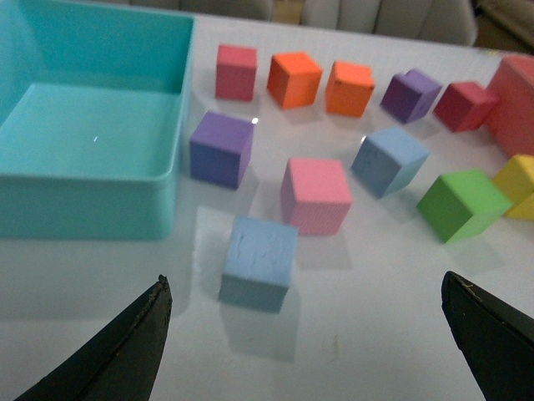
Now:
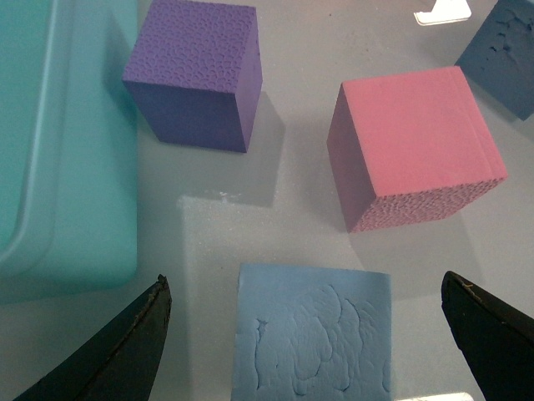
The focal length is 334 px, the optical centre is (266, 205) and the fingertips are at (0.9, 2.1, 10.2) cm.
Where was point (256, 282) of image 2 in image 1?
[242, 222]
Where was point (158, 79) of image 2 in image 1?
[207, 143]
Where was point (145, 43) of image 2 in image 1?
[202, 127]
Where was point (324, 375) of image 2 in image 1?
[265, 257]
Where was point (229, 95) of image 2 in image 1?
[238, 154]
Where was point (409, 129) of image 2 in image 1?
[314, 179]
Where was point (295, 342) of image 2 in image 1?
[255, 244]
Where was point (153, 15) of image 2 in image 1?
[206, 118]
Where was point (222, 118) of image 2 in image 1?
[230, 166]
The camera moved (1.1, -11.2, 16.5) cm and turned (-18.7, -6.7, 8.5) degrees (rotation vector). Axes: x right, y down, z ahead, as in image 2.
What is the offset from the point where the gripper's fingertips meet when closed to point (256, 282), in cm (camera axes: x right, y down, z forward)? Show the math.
Same point in image 1: (242, 222)
Lens distortion: small
Without the rotation = (242, 222) rotated by (18.7, 6.7, -8.5) degrees = (276, 111)
Shift in y = 111 - 282 = -171 px
Pixels from centre = 111 - 205 = -94 px
Depth = (focal length × move down - pixels from centre × move ahead) / shift = (334 × (-11.2) - (-94) × 16.5) / (-171) = (-3740.8 - (-1551)) / (-171) = -2189.8 / (-171) = 12.8 cm
Right of the camera = (x - centre x) × depth / focal length = (256 - 266) × 12.8 / 334 = -0.4 cm
Down from the camera = (y - centre y) × depth / focal length = (282 - 205) × 12.8 / 334 = 3.0 cm
Offset = (right, down, depth) - fingertips = (-0.4, 3.0, 12.8) - (0.9, 2.1, 10.2) = (-1.3, 0.9, 2.6) cm
Would the fingertips close on that exact spot? no
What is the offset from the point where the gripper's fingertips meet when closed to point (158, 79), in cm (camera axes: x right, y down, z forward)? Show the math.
Same point in image 1: (207, 143)
Lens distortion: small
Without the rotation = (207, 143) rotated by (18.7, 6.7, -8.5) degrees = (224, 29)
Shift in x = 224 - 158 = 66 px
Pixels from centre = 224 - 266 = -42 px
Depth = (focal length × move right - pixels from centre × move ahead) / shift = (334 × 1.1 - (-42) × 16.5) / 66 = (367.4 - (-693)) / 66 = 1060.4 / 66 = 16.1 cm
Right of the camera = (x - centre x) × depth / focal length = (158 - 266) × 16.1 / 334 = -5.2 cm
Down from the camera = (y - centre y) × depth / focal length = (79 - 205) × 16.1 / 334 = -6.1 cm
Offset = (right, down, depth) - fingertips = (-5.2, -6.1, 16.1) - (0.9, 2.1, 10.2) = (-6.1, -8.2, 5.9) cm
Would the fingertips close on that exact spot? no
